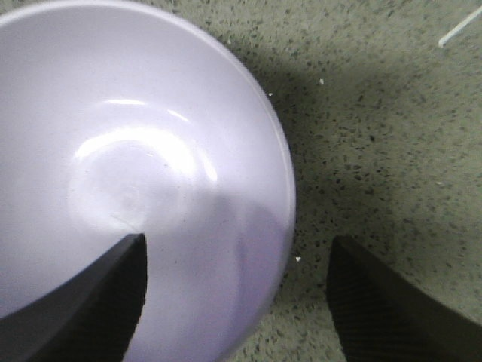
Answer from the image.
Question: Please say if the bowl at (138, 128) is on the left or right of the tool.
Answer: left

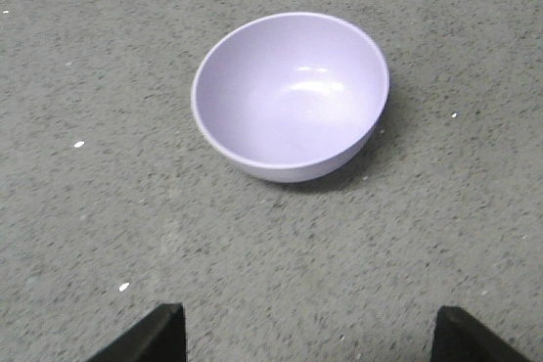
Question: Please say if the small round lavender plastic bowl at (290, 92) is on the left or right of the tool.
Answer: left

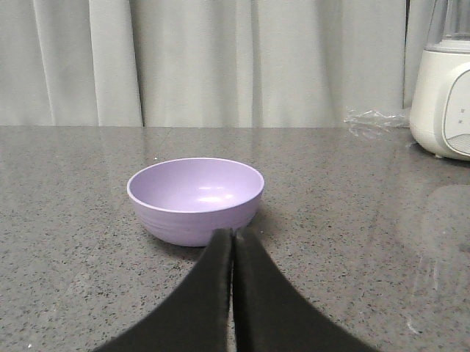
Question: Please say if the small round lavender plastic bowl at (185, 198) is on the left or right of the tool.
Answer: left

